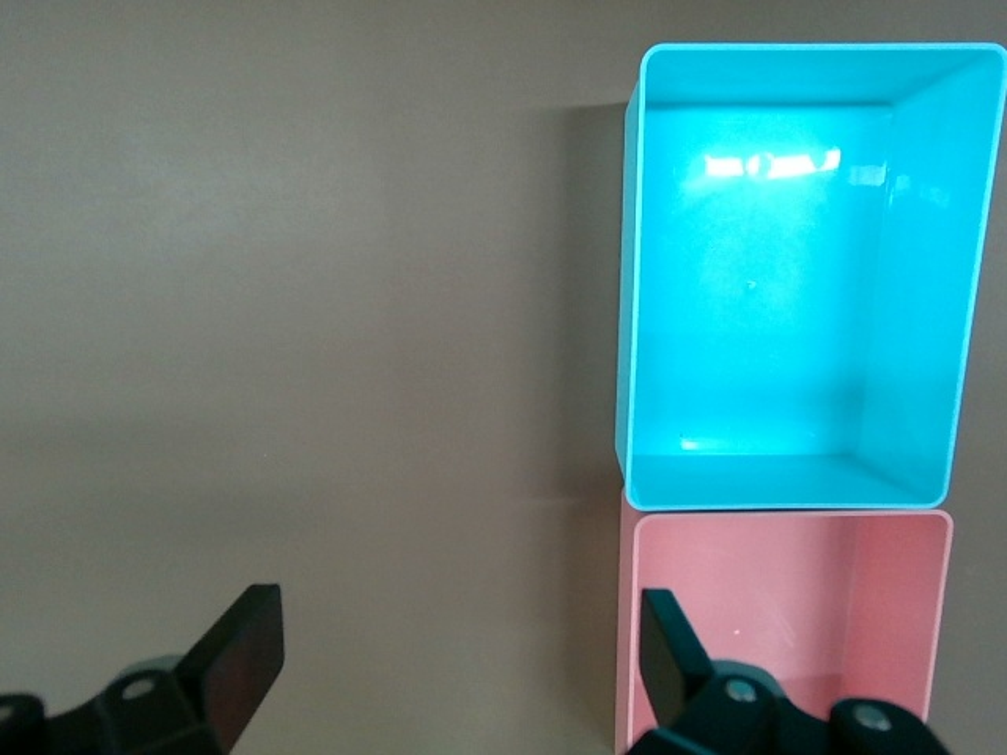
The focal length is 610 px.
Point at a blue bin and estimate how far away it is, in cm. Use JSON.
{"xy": [809, 181], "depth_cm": 50.1}
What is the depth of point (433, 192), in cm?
50.1
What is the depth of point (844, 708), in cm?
10.0
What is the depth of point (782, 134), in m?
0.494
